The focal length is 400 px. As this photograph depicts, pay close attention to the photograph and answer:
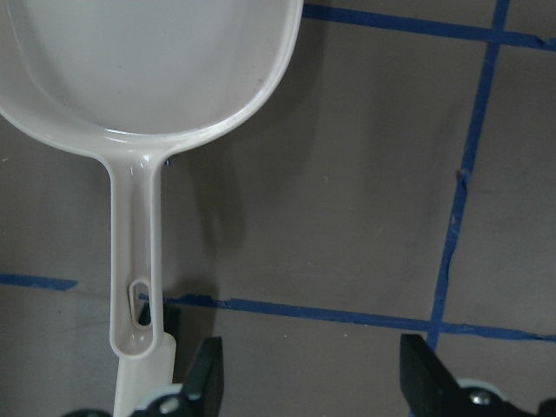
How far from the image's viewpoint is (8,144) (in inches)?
13.58

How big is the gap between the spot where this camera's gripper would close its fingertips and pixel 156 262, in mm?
173

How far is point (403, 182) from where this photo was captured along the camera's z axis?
1.145ft

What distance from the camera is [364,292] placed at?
0.37 metres

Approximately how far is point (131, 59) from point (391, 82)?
0.21 metres

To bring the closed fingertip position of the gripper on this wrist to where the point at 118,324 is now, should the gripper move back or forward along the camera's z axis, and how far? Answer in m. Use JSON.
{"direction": "forward", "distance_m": 0.140}

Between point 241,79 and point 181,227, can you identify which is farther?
point 181,227

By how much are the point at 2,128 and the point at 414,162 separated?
1.158ft

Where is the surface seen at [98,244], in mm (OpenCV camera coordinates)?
(-161, 32, 360)

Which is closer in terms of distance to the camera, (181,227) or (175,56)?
(175,56)

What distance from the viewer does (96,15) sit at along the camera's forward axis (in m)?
0.32

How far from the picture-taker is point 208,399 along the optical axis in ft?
0.41

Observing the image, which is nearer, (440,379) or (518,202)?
(440,379)

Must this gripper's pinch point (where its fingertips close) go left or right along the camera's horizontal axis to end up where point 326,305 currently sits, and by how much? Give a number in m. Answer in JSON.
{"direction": "right", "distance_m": 0.031}

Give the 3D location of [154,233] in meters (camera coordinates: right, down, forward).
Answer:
(-0.090, 0.018, 0.290)

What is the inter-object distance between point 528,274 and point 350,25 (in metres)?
0.27

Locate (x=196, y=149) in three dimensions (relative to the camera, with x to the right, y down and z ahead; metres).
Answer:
(-0.071, -0.050, 0.346)

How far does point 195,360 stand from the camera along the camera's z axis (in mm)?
134

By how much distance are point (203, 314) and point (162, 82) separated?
20.7 centimetres

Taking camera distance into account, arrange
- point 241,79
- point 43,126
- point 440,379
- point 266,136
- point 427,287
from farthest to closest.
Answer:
point 427,287 > point 266,136 > point 241,79 > point 43,126 > point 440,379

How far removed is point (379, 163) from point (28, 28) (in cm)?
30.9

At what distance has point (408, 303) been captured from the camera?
369 mm

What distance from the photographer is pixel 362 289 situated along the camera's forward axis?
0.37m

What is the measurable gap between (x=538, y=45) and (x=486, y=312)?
0.23 metres

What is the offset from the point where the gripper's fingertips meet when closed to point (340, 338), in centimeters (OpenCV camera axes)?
(4.5, 6.3, 21.5)

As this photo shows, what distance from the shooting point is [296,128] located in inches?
13.50

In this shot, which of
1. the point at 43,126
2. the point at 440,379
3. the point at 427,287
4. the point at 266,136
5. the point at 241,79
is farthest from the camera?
the point at 427,287
